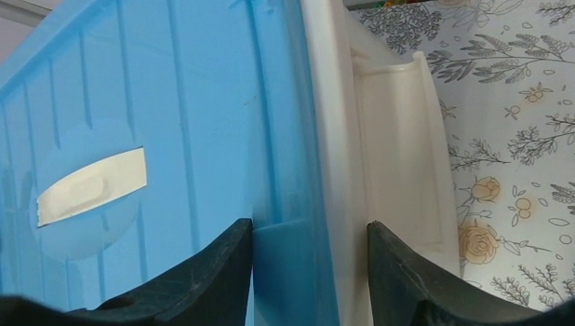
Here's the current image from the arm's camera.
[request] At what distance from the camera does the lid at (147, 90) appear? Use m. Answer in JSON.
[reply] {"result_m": 0.204}
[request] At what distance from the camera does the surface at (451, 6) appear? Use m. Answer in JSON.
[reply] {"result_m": 0.304}
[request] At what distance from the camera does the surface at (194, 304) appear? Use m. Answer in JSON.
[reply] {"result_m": 0.074}
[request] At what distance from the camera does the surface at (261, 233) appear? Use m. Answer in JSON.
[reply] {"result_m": 0.148}
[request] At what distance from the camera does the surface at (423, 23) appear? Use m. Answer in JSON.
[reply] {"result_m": 0.318}
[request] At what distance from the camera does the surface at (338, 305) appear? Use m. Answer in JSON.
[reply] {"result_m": 0.134}
